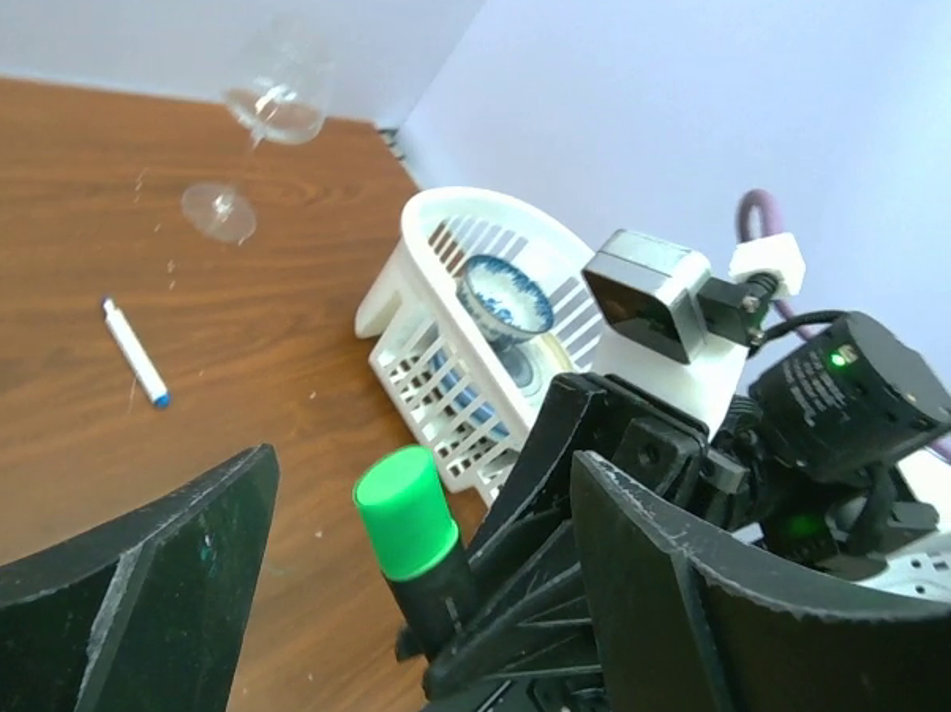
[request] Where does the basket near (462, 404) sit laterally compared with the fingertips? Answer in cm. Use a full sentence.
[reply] Relative to the jaws, the side-to-side position of the basket near (462, 404) is 1.6 centimeters to the right.
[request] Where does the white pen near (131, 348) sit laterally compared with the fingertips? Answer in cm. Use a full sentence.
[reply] Relative to the jaws, the side-to-side position of the white pen near (131, 348) is 25.9 centimeters to the left.
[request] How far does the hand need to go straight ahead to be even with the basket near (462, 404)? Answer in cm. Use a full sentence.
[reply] The approach-axis offset between the TCP and the basket near (462, 404) is 27.5 centimeters.
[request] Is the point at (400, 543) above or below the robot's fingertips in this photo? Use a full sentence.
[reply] The point at (400, 543) appears below the robot's fingertips in the photo.
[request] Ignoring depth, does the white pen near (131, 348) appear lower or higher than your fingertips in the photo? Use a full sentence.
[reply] In the photo, the white pen near (131, 348) appears higher than the fingertips.
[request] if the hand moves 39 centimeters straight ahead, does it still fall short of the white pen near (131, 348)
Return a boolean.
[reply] False
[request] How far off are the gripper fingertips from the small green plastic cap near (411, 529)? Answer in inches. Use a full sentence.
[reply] Measured from the fingertips, the small green plastic cap near (411, 529) is 1.3 inches away.
